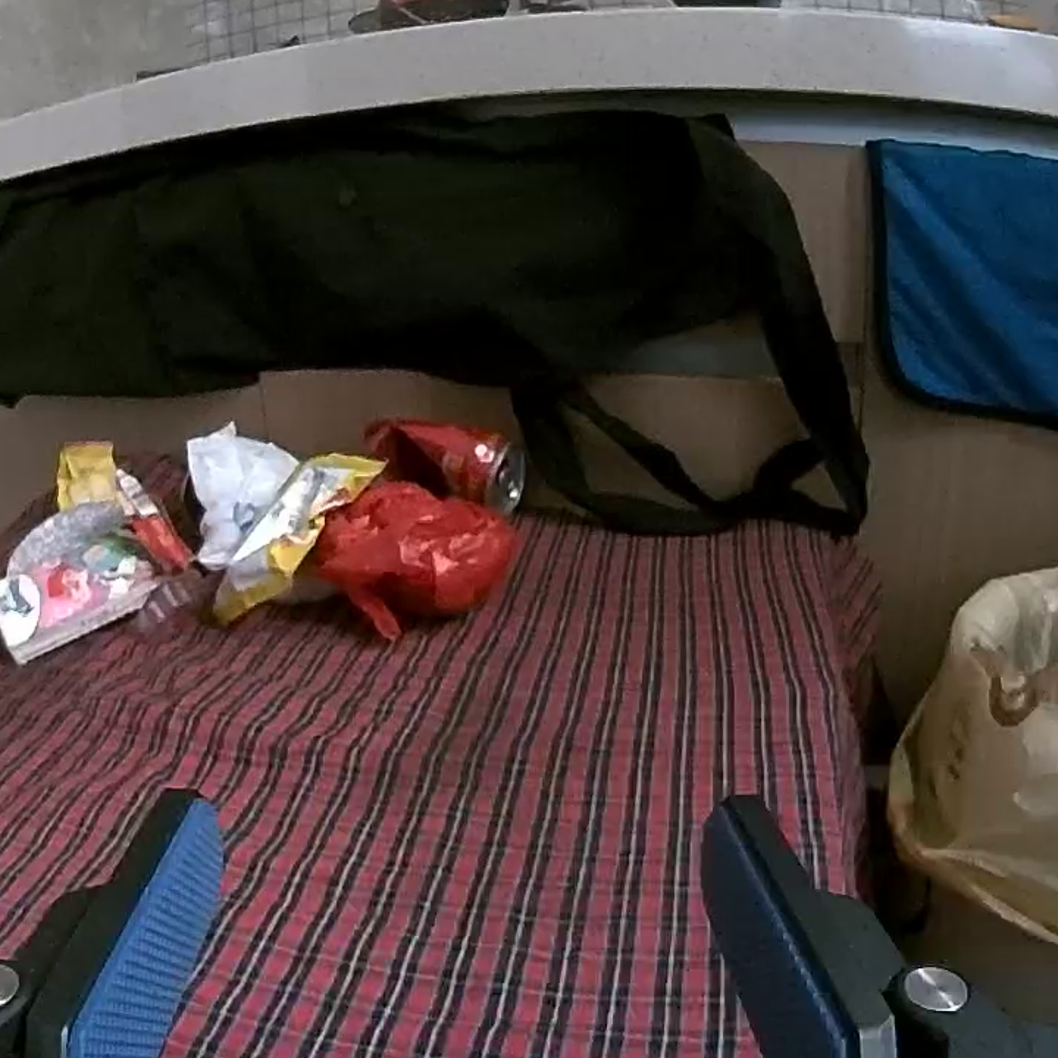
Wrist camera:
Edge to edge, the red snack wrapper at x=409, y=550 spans 86 millimeters.
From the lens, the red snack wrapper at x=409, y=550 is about 444 millimeters away.
